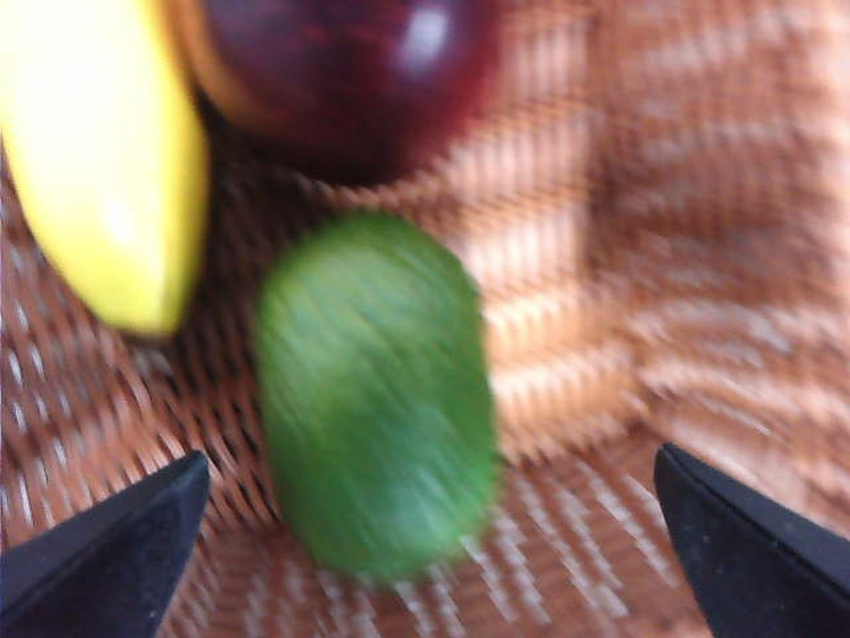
(1) How wide must the gripper open to fit around the avocado?
Solution: That'd be about 4.9 cm.
(2) Find which of the wicker basket and the dark maroon fruit lies farther from the camera.
Solution: The wicker basket is farther.
(3) What is the distance between the camera and the yellow banana?
Solution: It's roughly 12.0 cm from the lens.
(4) How long is the avocado from one end to the other?
Solution: Looks like 7.7 cm.
